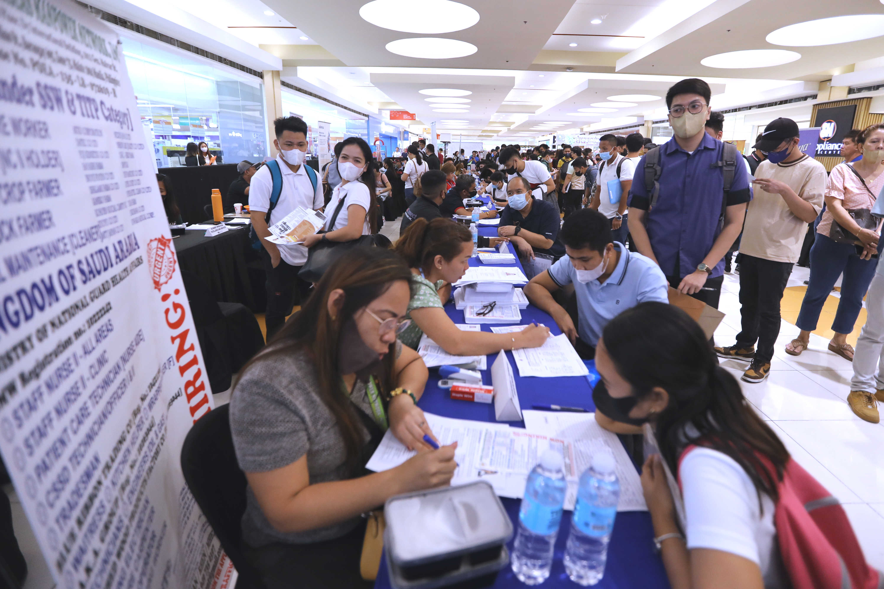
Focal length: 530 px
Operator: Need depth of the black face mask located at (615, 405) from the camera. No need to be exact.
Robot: Close to 1.3 m.
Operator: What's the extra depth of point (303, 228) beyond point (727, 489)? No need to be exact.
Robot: Estimated 1.7 m.
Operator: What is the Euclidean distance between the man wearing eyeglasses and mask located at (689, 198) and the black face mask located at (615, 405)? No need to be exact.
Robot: About 1.4 m apart.
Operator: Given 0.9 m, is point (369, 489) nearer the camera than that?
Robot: no
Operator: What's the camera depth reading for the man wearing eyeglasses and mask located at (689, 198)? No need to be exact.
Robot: Approximately 2.3 m.
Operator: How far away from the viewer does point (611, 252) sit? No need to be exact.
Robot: Point (611, 252) sits about 2.0 m away.
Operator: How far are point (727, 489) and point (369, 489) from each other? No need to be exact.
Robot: Best guess: 0.7 m.
